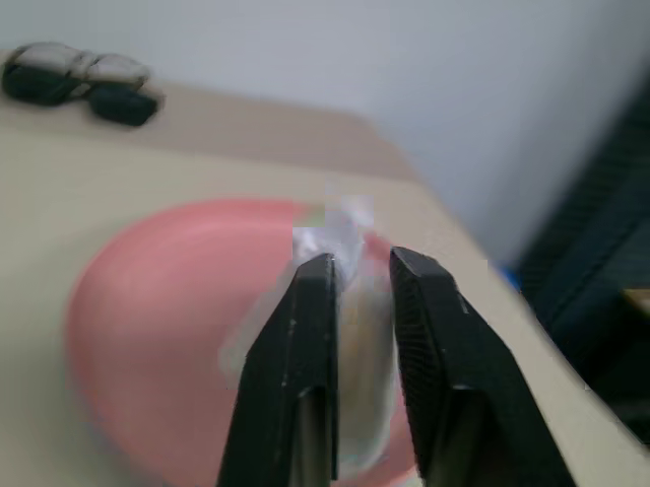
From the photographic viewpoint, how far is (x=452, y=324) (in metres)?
0.066

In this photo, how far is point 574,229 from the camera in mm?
901

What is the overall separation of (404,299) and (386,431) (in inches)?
1.33

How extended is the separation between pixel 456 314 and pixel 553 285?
0.902 metres

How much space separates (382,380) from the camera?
0.294 feet

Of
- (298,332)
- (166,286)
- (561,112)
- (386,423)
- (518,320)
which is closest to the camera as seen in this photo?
(298,332)

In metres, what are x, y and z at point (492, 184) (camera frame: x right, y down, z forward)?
(0.349, -0.118, 0.811)

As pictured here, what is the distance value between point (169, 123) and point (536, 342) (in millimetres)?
399

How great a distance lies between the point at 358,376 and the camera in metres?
0.090

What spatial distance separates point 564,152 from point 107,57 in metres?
0.832

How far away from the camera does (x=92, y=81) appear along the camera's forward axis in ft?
1.386

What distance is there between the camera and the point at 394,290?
8.7cm

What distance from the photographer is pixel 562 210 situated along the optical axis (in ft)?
2.897

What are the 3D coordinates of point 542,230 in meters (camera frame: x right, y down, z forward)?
(0.510, -0.026, 0.910)

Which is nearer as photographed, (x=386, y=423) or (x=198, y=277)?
(x=386, y=423)

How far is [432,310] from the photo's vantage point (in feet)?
0.223

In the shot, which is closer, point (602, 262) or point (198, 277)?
point (198, 277)

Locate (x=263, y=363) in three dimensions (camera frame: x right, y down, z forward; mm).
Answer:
(-9, 19, 63)

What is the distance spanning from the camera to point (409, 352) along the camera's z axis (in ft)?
0.239

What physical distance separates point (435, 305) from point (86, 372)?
15.2cm

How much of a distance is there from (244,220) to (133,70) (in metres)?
0.324

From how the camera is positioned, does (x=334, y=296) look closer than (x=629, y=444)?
Yes

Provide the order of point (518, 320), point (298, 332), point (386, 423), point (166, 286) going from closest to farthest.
1. point (298, 332)
2. point (386, 423)
3. point (166, 286)
4. point (518, 320)
